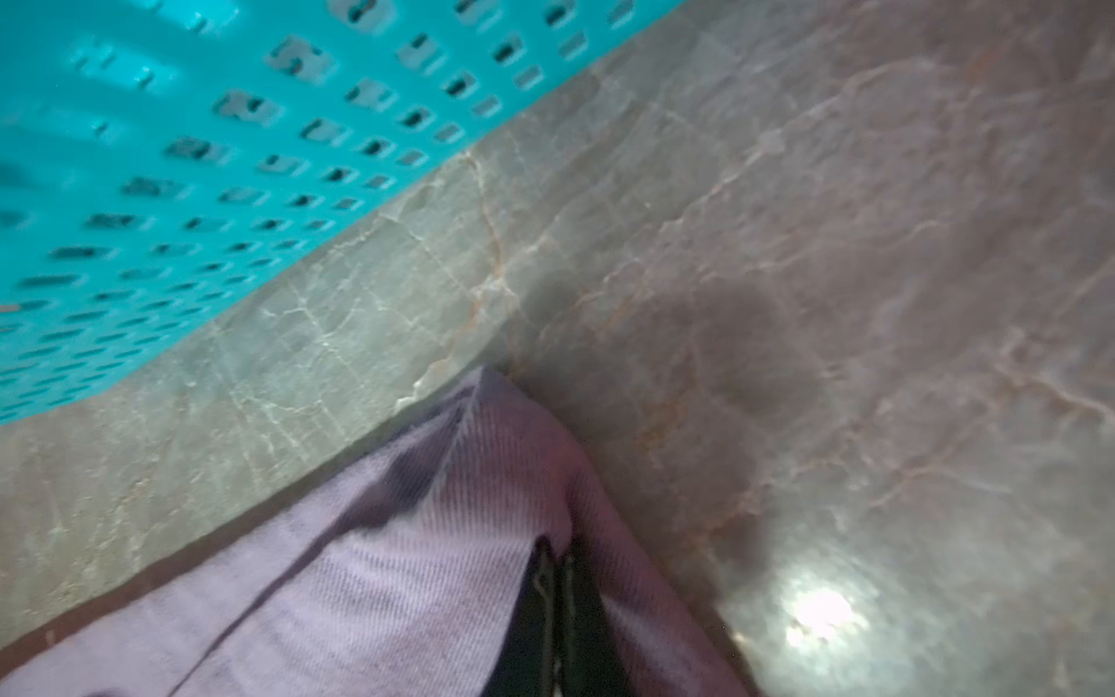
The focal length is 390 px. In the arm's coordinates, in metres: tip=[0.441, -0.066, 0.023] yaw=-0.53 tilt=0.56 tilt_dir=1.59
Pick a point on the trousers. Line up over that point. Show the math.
Trousers: at (374, 578)
Spot straight below the gripper: (566, 542)
Offset right in the image ~ -0.063 m
Offset up in the image ~ -0.019 m
Image right, in the arm's axes = (cos(yaw), sin(yaw)) = (cos(-0.53), sin(-0.53)) = (0.863, -0.506)
Image up, in the arm's axes = (-sin(yaw), cos(yaw)) = (0.506, 0.863)
Move = offset right * image right + offset up * image up = -0.063 * (0.863, -0.506) + (-0.019) * (0.506, 0.863) = (-0.064, 0.015) m
Goal = tip + move = (0.441, -0.066) + (-0.064, 0.015) = (0.377, -0.051) m
Length of the move = sqrt((-0.064)**2 + 0.015**2) = 0.066 m
Lined up before the move (within 0.02 m)? 0.066 >= 0.02, so no
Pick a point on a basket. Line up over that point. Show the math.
Basket: at (150, 150)
Spot straight below the gripper: (566, 542)
Offset right in the image ~ -0.040 m
Offset up in the image ~ 0.074 m
Image right, in the arm's axes = (cos(yaw), sin(yaw)) = (cos(-0.53), sin(-0.53)) = (0.863, -0.506)
Image up, in the arm's axes = (-sin(yaw), cos(yaw)) = (0.506, 0.863)
Move = offset right * image right + offset up * image up = -0.040 * (0.863, -0.506) + 0.074 * (0.506, 0.863) = (0.003, 0.084) m
Goal = tip + move = (0.441, -0.066) + (0.003, 0.084) = (0.444, 0.018) m
Length of the move = sqrt(0.003**2 + 0.084**2) = 0.084 m
Lined up before the move (within 0.02 m)? 0.084 >= 0.02, so no
